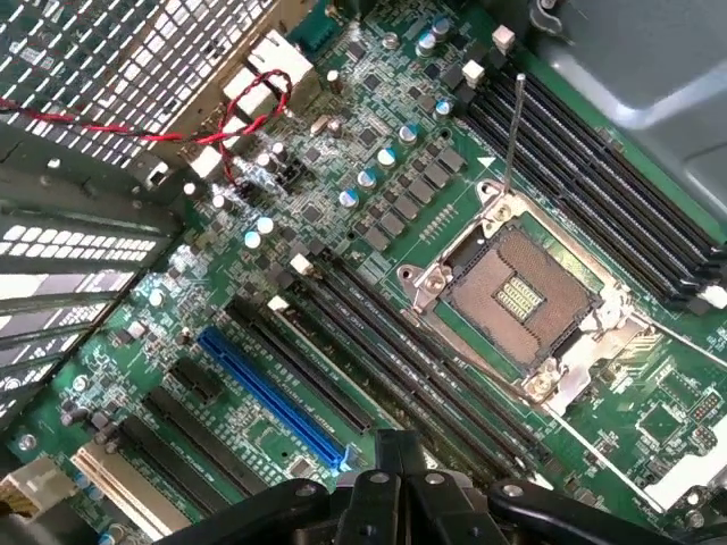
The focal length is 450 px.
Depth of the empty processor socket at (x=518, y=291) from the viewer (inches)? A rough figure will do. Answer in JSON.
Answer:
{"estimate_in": 8}
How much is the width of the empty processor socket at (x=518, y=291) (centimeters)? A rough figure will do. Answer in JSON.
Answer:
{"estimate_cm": 6}
